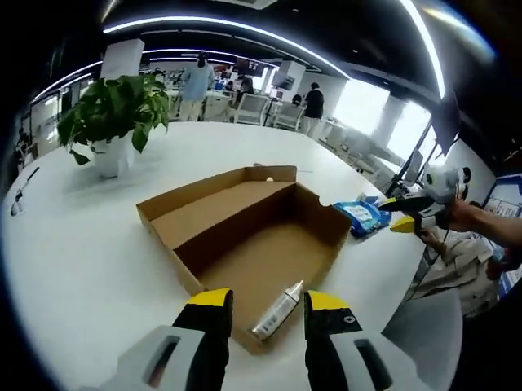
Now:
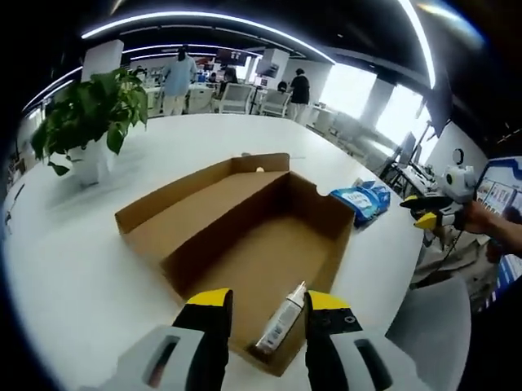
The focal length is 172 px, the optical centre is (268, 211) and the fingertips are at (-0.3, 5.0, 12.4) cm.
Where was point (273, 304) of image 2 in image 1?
[271, 297]
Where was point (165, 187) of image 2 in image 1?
[184, 187]
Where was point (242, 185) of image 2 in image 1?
[252, 191]
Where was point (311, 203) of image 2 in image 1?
[311, 211]
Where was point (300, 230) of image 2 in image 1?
[301, 235]
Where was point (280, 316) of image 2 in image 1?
[277, 307]
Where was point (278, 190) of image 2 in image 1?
[284, 199]
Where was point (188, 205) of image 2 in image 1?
[203, 205]
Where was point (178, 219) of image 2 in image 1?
[194, 215]
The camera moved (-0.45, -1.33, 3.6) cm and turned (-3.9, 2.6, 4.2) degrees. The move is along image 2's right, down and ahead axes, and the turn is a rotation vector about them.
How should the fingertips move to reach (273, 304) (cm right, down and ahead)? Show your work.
In image 1: (271, 297)
Lens distortion: too large to triangulate
Estimated depth ~ 22.2 cm
Right of the camera ~ 0.6 cm
Down from the camera ~ 13.3 cm
Offset = (right, down, depth) - fingertips = (0.6, 13.3, 22.2) - (-0.3, 5.0, 12.4) = (0.9, 8.3, 9.8) cm
Between the fingers? no
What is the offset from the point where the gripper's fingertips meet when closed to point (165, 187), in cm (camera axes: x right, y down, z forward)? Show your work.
In image 1: (184, 187)
Lens distortion: too large to triangulate
Estimated depth ~ 27.0 cm
Right of the camera ~ -18.6 cm
Down from the camera ~ -4.3 cm
Offset = (right, down, depth) - fingertips = (-18.6, -4.3, 27.0) - (-0.3, 5.0, 12.4) = (-18.3, -9.3, 14.6) cm
Between the fingers? no
